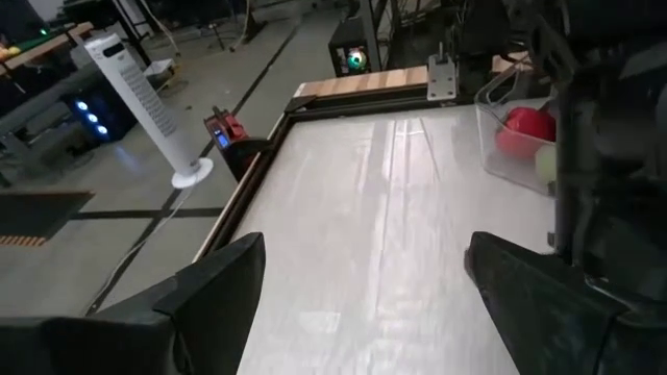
the spot at [182, 282] depth from viewpoint (m):
0.07
viewer distance to the spot at [46, 133] (m):
3.00
nearer to lens (the spot at [302, 304] / the spot at [540, 263]):
spot at [540, 263]
true distance the spot at [302, 304] to the spot at [540, 263] (m):
0.36
